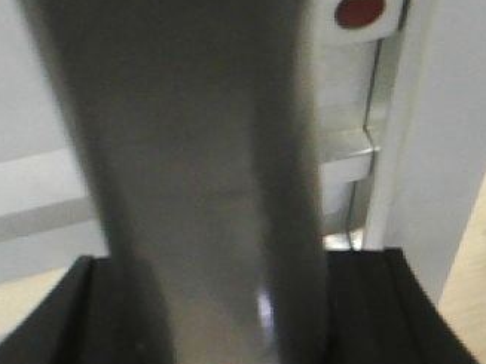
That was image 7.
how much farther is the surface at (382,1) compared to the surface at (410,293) Roughly 112 millimetres farther from the camera.
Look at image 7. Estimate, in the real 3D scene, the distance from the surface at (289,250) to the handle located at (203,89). Roughly 28 millimetres.
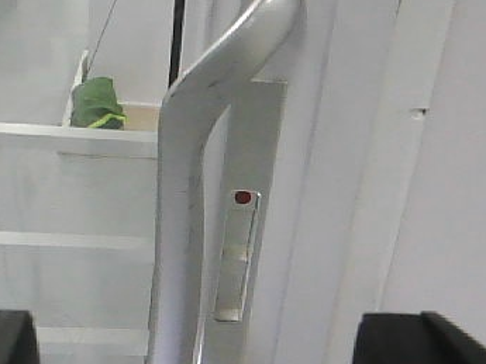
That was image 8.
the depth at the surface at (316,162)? Roughly 374 millimetres from the viewpoint.
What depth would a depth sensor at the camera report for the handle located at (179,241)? The depth is 327 millimetres.
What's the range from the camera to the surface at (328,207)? The depth is 386 millimetres.
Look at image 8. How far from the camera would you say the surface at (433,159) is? It's roughly 380 millimetres from the lens.
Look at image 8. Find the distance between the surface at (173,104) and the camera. Somewhere near 296 millimetres.
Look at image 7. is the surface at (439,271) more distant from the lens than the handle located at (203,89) yep
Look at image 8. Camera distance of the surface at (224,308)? The camera is 402 millimetres from the surface at (224,308).
